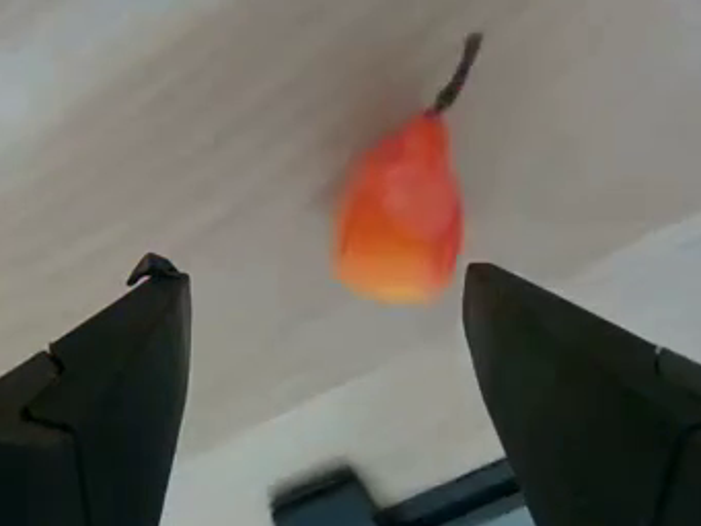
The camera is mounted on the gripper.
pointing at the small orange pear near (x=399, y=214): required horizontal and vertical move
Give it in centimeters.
Just 1.5 centimeters right and 0.5 centimeters up.
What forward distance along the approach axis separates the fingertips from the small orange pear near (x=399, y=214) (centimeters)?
The small orange pear near (x=399, y=214): 1.9 centimeters.
